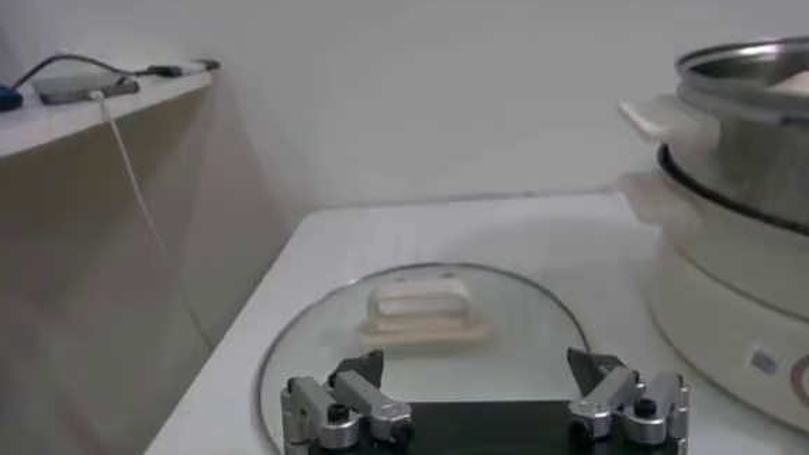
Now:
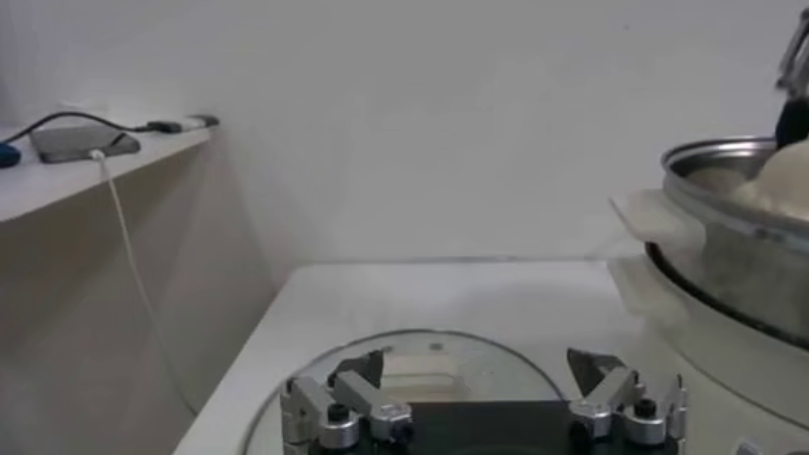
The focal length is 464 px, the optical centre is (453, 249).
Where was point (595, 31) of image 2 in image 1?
out of view
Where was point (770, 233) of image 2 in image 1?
[795, 119]
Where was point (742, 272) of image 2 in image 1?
[760, 166]
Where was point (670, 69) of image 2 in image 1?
out of view
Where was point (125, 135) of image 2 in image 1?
[126, 79]
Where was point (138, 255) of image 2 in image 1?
[153, 207]
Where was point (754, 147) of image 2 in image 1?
[778, 50]
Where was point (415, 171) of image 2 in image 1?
[422, 106]
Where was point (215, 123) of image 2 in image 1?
[216, 66]
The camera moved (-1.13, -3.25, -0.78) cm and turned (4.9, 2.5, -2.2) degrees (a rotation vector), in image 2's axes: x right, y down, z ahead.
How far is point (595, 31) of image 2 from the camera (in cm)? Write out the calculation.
Same point in image 1: out of view, so can't triangulate
Estimated depth ≈ 58.6 cm
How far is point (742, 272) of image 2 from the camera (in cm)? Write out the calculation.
Same point in image 1: (760, 166)
Lens distortion: small
Corrected for the turn = (760, 166) rotated by (-4.9, -2.5, 2.2) degrees = (731, 219)
Disparity in y = 219 - 272 = -53 px
Pixels from centre = 219 - 249 = -30 px
Depth = (focal length × move down - pixels from centre × move ahead) / disparity = (464 × (-3.25) - (-30) × (-0.78)) / (-53) = (-1508 - 23.4) / (-53) = -1531.4 / (-53) = 28.9 cm
